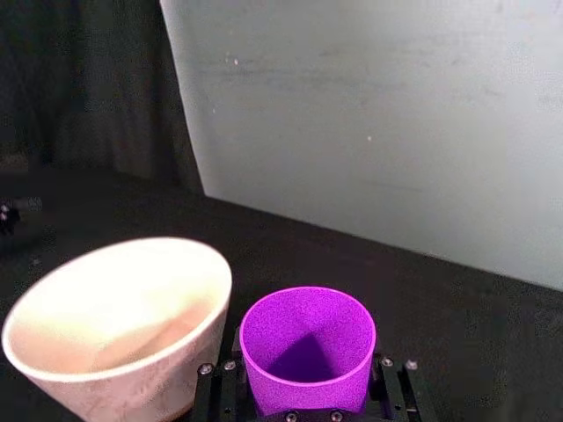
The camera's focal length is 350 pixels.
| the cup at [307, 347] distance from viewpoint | 16 cm |
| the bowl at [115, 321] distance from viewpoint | 27 cm |
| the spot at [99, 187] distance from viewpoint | 60 cm |
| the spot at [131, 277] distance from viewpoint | 28 cm |
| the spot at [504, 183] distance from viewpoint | 58 cm |
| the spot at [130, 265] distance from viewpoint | 28 cm |
